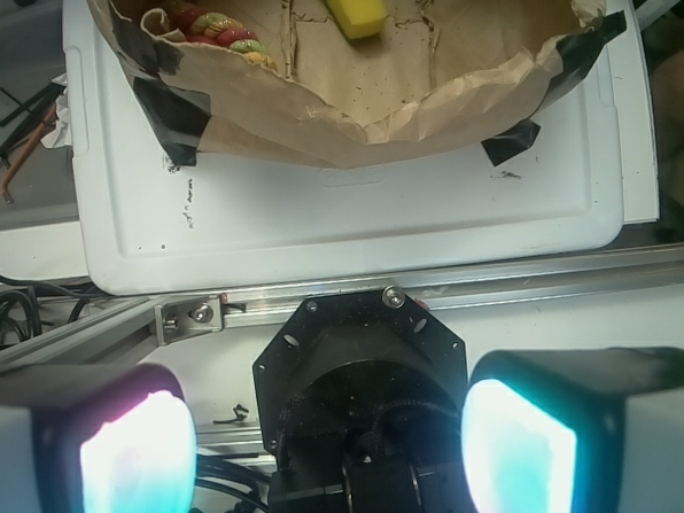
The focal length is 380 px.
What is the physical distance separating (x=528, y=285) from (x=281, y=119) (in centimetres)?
23.6

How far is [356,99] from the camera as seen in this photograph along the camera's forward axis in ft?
0.927

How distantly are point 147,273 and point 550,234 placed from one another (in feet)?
1.061

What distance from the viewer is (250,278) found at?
301 millimetres

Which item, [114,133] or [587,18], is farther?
[114,133]

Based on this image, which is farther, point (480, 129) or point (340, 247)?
point (340, 247)

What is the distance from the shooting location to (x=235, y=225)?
297 millimetres

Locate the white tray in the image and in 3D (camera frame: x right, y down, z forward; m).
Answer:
[344, 219], at (0.002, -0.028, 0.294)

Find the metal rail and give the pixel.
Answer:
(266, 304)

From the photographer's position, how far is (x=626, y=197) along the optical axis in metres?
0.306

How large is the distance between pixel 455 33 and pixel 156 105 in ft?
0.712

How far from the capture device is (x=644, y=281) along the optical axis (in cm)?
31.1

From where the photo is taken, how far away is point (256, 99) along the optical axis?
0.153 meters

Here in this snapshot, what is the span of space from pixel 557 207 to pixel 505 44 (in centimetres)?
12.9

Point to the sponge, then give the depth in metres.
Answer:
[355,1], 0.250 metres

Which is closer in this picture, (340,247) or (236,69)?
(236,69)

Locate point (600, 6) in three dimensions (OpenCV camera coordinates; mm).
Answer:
(116, -111, 159)

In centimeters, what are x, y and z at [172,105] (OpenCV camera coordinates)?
(-9.2, -8.3, 19.8)

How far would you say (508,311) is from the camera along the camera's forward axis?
0.307 m

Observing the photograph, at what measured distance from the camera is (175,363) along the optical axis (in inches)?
12.77
